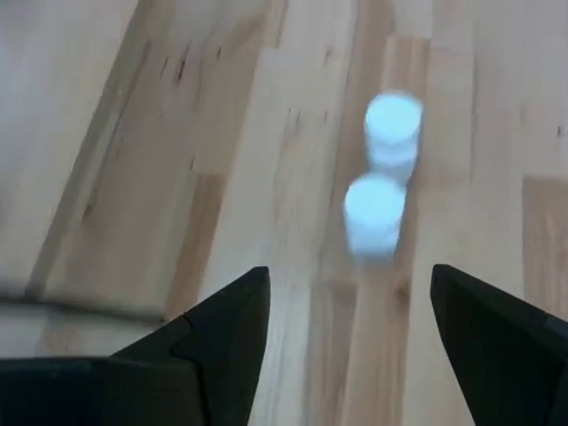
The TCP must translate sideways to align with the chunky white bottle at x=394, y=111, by 45 millimeters to the right.
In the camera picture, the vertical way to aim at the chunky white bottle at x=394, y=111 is up.
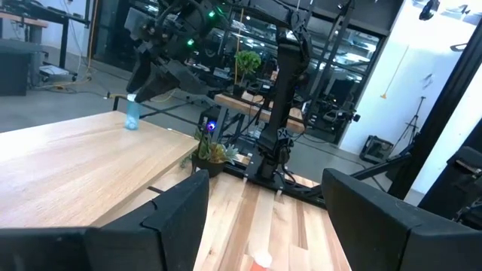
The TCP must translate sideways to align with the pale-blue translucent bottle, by 214 millimeters to the left.
